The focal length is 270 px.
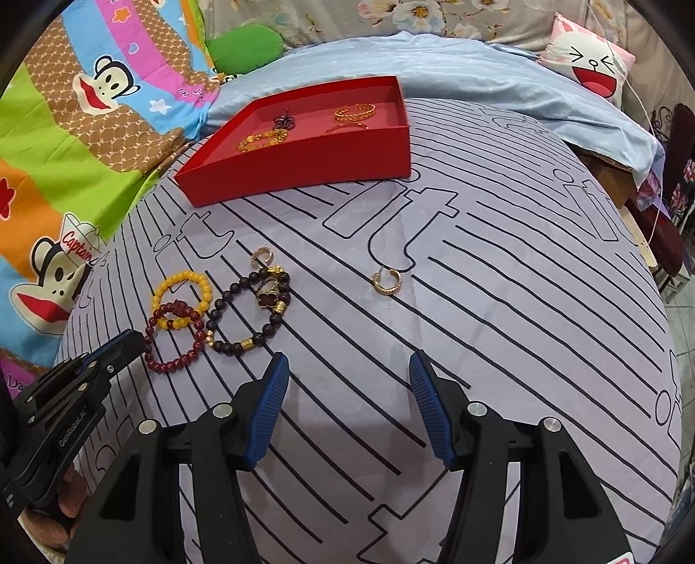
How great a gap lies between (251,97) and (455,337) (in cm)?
59.5

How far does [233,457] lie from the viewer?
0.061 metres

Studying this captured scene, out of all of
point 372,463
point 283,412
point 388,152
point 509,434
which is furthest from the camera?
point 388,152

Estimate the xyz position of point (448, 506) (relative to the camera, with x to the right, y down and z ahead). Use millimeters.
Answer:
(47, 101, 91)

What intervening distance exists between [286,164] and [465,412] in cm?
22.5

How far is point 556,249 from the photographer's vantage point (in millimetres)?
153

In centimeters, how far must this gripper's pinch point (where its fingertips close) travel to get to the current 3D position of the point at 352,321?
3.3

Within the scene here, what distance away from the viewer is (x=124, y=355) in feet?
0.417

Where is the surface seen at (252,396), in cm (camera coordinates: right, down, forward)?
(-3.4, 3.7, 8.6)

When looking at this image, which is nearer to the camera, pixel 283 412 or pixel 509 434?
pixel 509 434

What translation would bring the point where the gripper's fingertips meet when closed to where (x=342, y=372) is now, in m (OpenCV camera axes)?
(-0.004, 0.007, 0.011)

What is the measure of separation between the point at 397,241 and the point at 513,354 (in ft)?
0.349

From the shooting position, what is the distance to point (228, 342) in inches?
6.43

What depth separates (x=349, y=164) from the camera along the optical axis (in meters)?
0.211

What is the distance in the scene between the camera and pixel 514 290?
0.145 metres

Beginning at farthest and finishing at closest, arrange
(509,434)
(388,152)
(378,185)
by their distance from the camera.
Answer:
(378,185)
(388,152)
(509,434)

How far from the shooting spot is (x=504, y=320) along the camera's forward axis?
13.7 cm

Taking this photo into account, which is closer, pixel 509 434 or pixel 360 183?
pixel 509 434

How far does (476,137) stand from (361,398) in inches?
11.86

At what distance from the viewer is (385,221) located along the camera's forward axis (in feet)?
0.638

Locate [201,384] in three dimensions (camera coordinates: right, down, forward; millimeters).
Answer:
(-96, 60, 149)

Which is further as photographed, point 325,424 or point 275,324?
point 275,324

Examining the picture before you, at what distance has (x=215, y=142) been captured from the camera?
0.282m

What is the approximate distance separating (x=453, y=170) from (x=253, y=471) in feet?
0.906

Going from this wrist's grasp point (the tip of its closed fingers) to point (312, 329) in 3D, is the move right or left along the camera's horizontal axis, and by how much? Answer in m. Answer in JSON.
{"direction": "left", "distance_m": 0.022}

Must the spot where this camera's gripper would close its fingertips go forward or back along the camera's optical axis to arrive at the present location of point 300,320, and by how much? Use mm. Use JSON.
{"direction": "forward", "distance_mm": 33}

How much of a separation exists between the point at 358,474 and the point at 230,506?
0.085 metres
